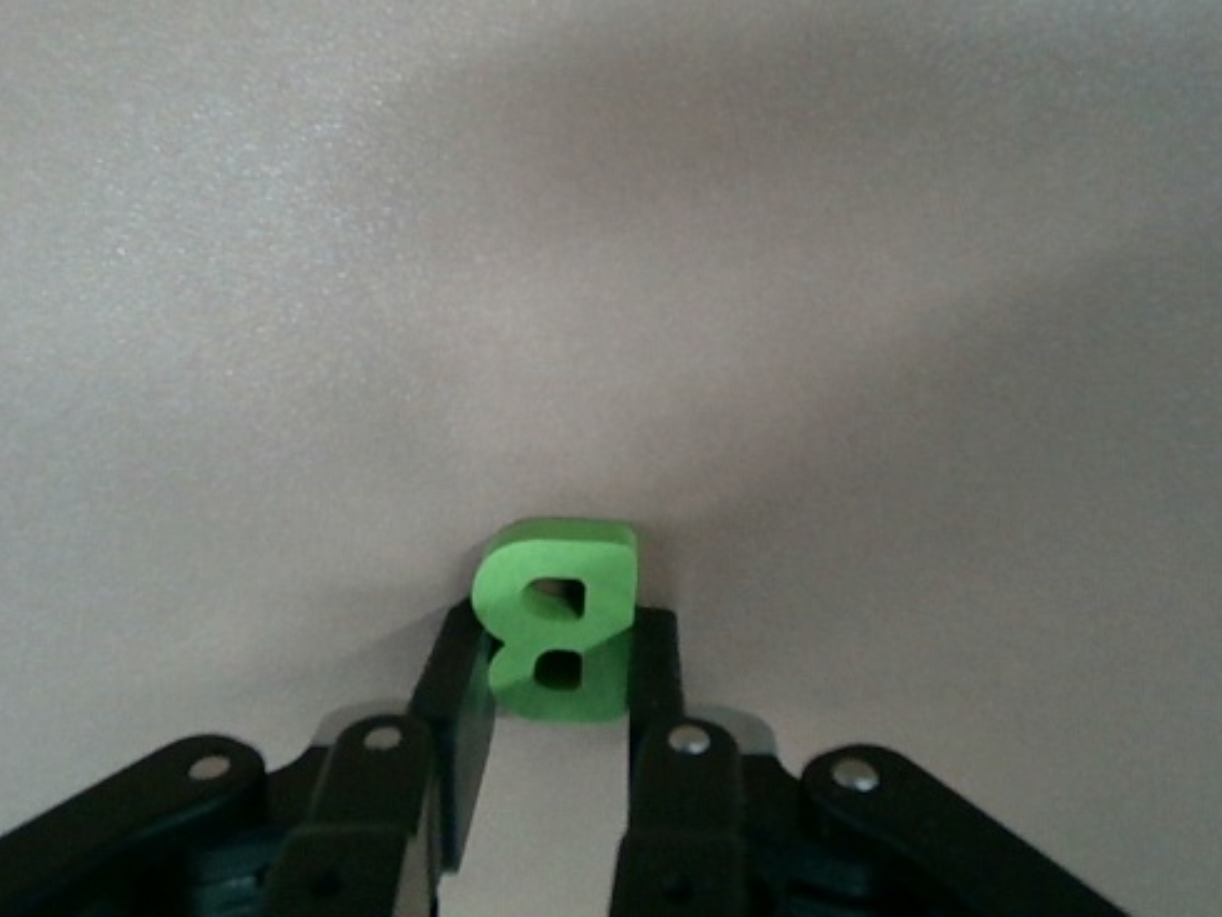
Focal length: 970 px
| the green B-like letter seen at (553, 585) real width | 0.024m |
